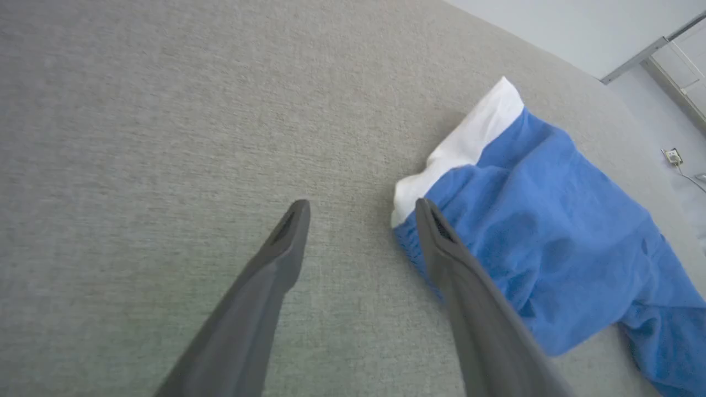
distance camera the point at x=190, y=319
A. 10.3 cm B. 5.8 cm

A

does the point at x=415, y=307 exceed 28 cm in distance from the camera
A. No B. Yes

A

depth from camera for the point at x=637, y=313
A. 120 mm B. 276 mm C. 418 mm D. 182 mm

D

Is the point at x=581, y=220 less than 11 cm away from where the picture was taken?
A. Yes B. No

B

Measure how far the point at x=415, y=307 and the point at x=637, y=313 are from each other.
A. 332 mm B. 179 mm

B

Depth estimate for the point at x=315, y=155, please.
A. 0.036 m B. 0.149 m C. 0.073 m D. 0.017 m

B

